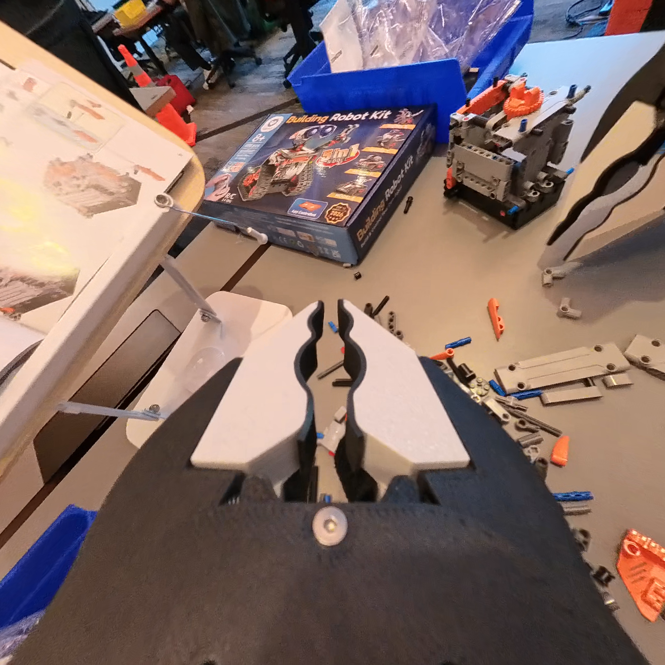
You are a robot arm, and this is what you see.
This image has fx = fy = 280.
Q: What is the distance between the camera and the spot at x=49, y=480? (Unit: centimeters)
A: 36.7 centimeters
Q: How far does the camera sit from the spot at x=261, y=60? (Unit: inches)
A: 121.9 inches
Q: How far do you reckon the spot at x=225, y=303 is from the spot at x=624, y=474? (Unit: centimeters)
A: 43.5 centimeters
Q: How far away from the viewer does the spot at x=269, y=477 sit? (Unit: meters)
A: 0.068 meters
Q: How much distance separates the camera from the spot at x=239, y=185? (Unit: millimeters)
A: 434 millimeters
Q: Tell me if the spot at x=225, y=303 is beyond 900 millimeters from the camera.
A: no
